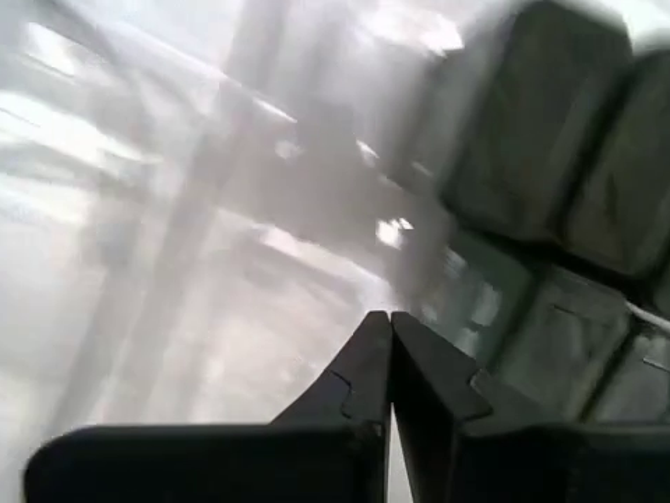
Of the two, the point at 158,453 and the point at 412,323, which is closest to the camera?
The point at 158,453.
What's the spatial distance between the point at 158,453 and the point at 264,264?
17.5 cm.
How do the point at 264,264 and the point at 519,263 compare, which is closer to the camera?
The point at 519,263.
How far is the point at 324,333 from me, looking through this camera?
21.9 cm.
